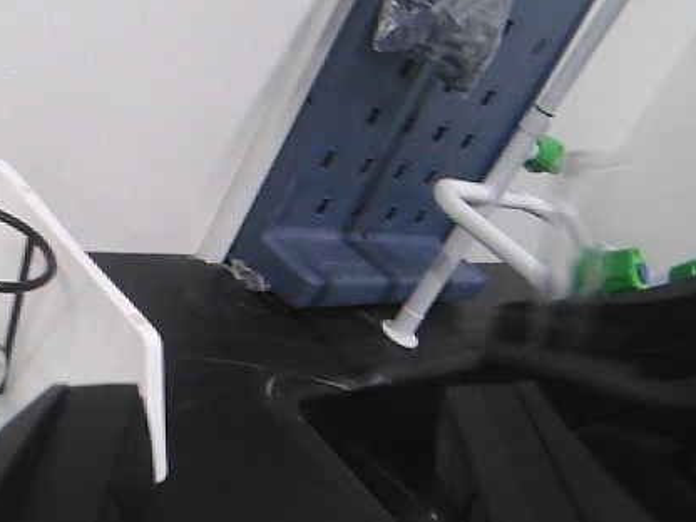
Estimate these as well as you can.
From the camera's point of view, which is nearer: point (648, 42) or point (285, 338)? point (285, 338)
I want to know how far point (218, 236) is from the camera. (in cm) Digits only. 82.5
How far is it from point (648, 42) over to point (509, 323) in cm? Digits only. 109.8
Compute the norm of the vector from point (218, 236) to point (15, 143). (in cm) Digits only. 25.9
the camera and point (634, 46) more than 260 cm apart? no
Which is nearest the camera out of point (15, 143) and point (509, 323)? point (509, 323)
